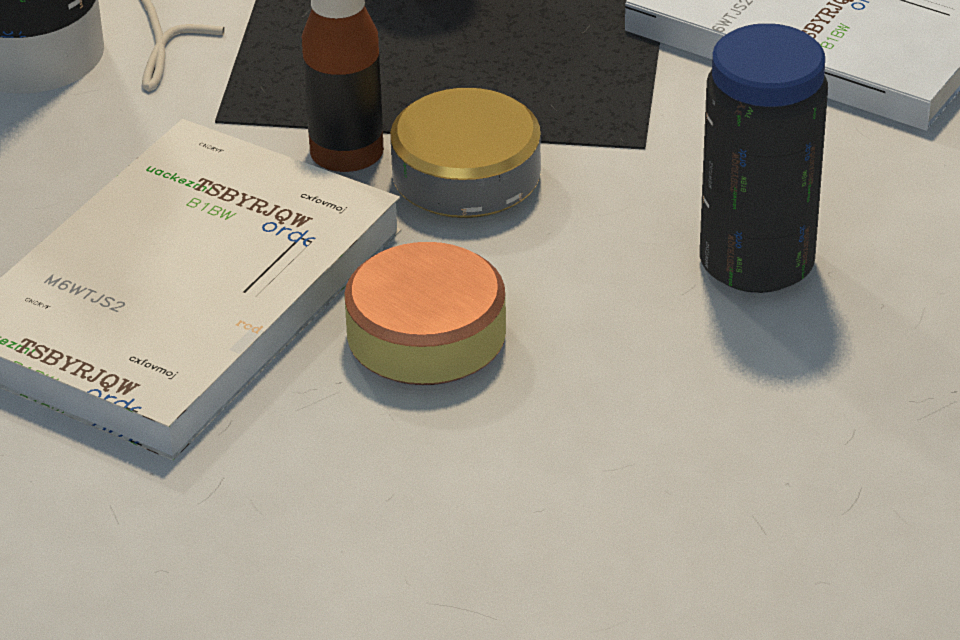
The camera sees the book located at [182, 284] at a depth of 1.5 m.
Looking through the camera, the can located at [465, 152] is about 1.6 m away.
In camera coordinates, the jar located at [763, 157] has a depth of 1.5 m.
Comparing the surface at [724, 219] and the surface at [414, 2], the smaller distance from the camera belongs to the surface at [724, 219].
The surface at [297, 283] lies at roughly 1.5 m from the camera.
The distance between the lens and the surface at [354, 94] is 1.6 m.
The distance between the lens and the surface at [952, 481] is 1.4 m.
